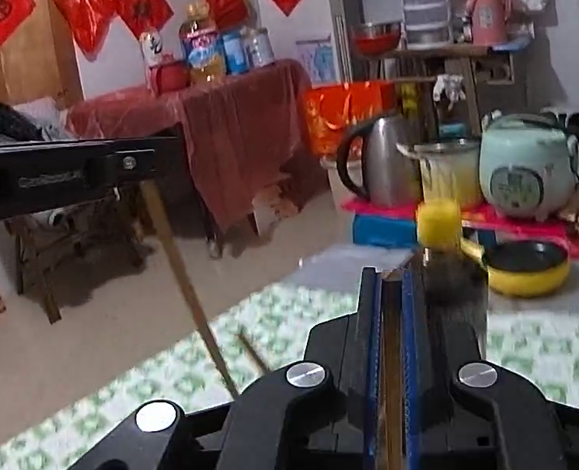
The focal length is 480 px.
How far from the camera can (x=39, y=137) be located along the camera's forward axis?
1.85 m

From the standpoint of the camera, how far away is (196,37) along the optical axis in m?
1.84

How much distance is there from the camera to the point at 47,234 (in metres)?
2.02

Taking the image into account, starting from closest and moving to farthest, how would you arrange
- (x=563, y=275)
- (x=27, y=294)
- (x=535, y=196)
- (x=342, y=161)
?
(x=563, y=275), (x=535, y=196), (x=342, y=161), (x=27, y=294)

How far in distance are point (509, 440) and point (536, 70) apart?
2542mm

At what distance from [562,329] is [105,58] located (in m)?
2.60

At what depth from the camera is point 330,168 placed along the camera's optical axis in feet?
7.34

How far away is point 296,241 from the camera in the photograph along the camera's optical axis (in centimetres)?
220.1

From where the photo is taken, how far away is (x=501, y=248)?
0.77 meters

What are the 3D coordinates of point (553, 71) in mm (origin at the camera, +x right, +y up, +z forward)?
(1332, 817, 2063)

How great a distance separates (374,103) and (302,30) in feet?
2.37

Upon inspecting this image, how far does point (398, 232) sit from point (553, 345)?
580 millimetres

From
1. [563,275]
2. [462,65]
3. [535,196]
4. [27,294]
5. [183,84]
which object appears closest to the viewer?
[563,275]

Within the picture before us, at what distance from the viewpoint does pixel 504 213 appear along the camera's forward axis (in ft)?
3.13

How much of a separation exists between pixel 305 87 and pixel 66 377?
5.676 ft

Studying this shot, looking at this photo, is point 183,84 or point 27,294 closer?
point 183,84

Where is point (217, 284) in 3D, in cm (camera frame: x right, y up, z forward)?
(-30.2, -20.8, 196.5)

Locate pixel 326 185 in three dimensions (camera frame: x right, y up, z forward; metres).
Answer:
(0.200, 0.273, 2.613)

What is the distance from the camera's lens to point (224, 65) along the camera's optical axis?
1961mm

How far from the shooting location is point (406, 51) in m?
2.08

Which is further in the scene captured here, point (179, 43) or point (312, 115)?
point (312, 115)

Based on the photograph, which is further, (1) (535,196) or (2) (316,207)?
(2) (316,207)

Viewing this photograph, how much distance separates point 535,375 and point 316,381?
1.732ft
